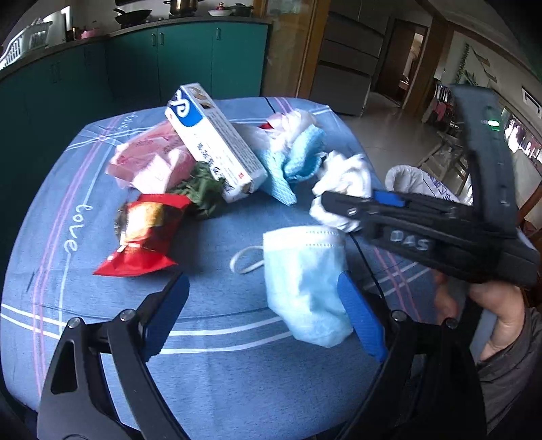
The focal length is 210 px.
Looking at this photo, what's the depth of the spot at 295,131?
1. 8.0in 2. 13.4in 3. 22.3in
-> 1
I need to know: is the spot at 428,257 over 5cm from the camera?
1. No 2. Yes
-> 2
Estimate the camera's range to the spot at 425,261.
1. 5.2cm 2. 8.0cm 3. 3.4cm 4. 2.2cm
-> 2
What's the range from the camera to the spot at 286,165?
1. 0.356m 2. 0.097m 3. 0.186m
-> 3
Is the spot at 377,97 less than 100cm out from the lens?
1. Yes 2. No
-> 2
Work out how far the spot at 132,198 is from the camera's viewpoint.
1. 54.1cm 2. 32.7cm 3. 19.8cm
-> 3
